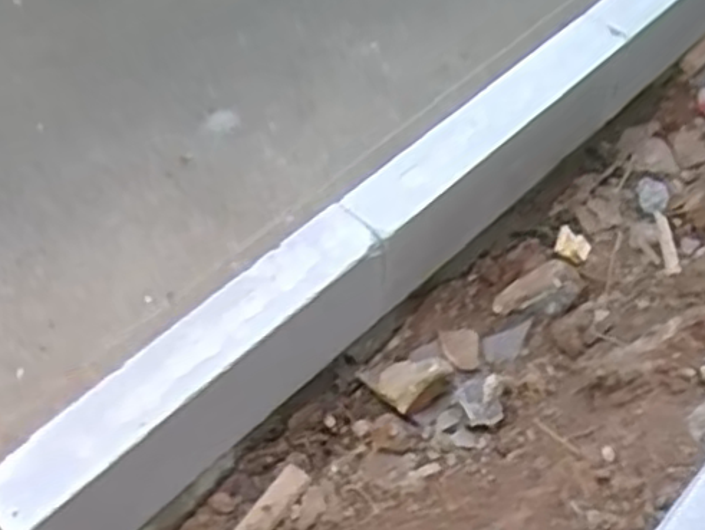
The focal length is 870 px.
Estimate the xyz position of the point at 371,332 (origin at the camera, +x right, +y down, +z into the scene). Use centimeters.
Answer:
(2.8, 10.0, 128.6)

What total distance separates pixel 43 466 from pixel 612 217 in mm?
950

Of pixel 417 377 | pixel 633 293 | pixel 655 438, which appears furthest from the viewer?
pixel 633 293

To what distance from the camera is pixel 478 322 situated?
1.343 metres

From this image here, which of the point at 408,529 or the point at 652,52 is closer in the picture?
the point at 408,529

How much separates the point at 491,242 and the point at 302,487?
0.513 meters

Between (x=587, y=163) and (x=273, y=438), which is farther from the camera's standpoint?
(x=587, y=163)

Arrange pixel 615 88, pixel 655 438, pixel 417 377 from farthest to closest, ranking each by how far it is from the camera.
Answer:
pixel 615 88, pixel 417 377, pixel 655 438

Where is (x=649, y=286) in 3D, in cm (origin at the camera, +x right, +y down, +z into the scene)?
(45.9, 3.3, 132.2)

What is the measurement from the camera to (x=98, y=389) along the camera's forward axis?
1.031 metres

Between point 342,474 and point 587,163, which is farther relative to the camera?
point 587,163

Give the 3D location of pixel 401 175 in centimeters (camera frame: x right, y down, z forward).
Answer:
(6.9, -12.5, 121.8)

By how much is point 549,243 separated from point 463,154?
258 mm

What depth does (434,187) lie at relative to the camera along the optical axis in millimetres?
1206

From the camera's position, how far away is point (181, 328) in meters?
1.082

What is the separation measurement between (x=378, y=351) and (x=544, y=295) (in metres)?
0.269

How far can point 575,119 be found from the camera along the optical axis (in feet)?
4.640

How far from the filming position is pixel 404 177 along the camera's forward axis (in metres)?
1.219

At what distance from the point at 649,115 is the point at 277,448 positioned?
88.2 centimetres

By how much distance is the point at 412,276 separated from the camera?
1.313 meters

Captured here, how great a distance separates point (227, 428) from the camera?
3.728 ft

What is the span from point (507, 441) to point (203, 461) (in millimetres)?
405

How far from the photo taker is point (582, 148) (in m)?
1.499
